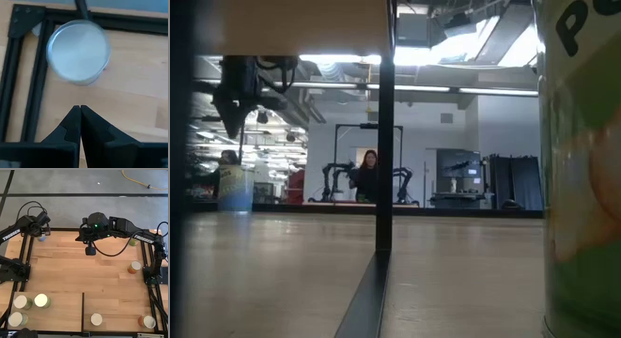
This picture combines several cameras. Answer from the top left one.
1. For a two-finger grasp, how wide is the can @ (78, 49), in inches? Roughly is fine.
To grasp the can @ (78, 49), the gripper must open about 3 in.
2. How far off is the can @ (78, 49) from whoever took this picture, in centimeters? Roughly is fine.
The depth of the can @ (78, 49) is 17 cm.
